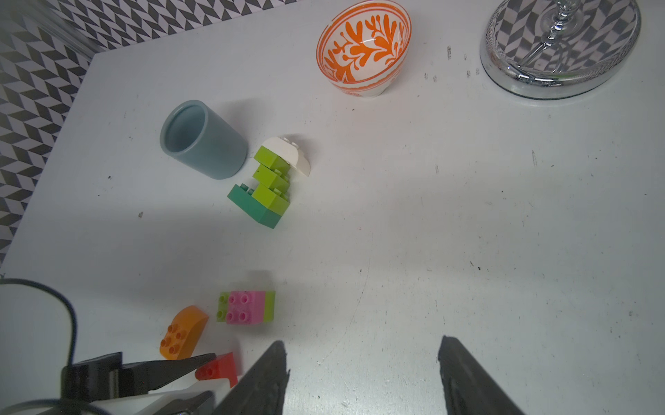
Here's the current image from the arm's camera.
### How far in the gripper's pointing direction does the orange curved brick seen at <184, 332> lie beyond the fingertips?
Looks like 0.120 meters.

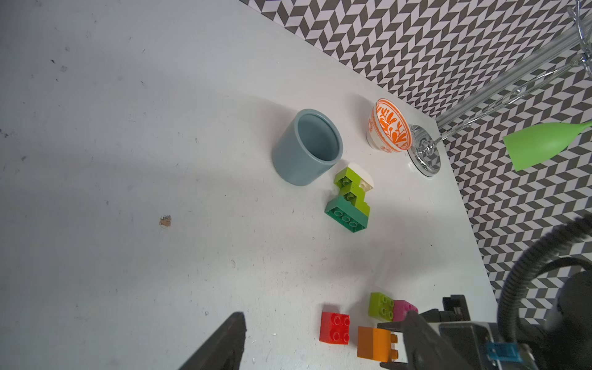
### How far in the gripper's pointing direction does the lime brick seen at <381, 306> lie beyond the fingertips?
Looks like 0.149 meters.

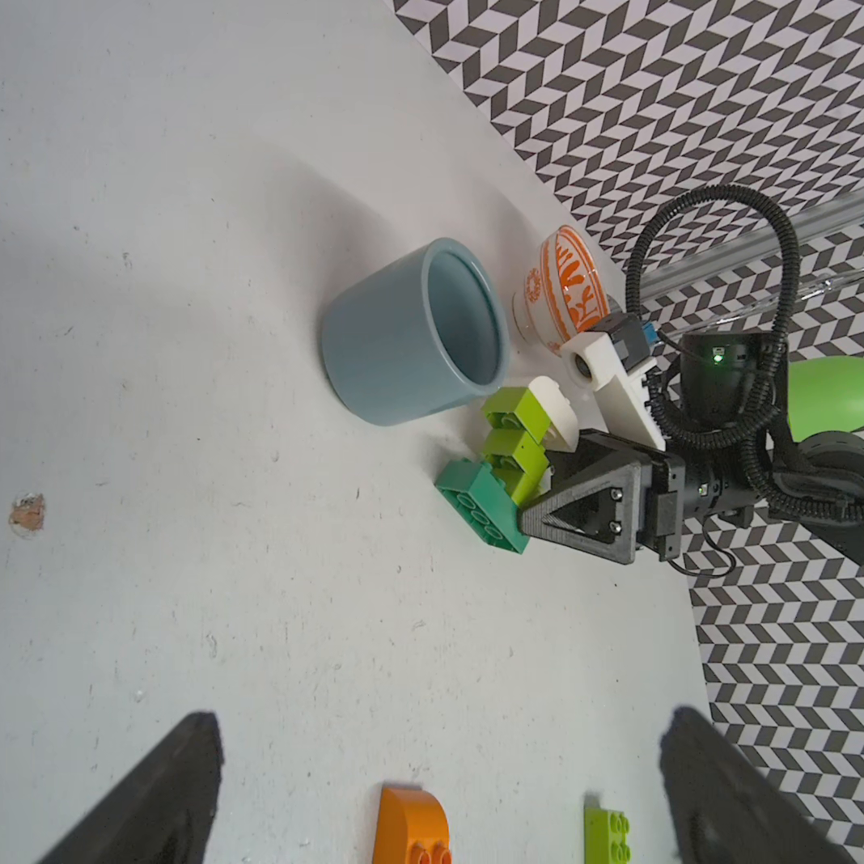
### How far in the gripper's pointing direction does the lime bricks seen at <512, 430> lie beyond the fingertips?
Looks like 0.256 meters.

